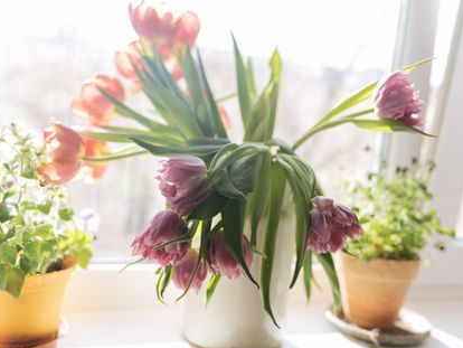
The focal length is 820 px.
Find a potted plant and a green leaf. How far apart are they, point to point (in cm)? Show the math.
Potted plant: pixel (387, 243), depth ~ 117.9 cm
Green leaf: pixel (272, 235), depth ~ 100.2 cm
Difference in the image plane ~ 17.6 cm
Depth difference = 117.9 - 100.2 = 17.7 cm
Distance = sqrt(difference in the image plane**2 + depth difference**2) = sqrt(17.6**2 + 17.7**2) = 25.0 cm
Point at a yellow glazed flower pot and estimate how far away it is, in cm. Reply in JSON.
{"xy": [19, 311], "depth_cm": 99.1}
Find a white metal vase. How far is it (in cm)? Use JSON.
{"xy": [244, 306], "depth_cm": 104.5}
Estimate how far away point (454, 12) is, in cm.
131.0
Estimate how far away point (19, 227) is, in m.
0.968
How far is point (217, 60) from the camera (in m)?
1.245
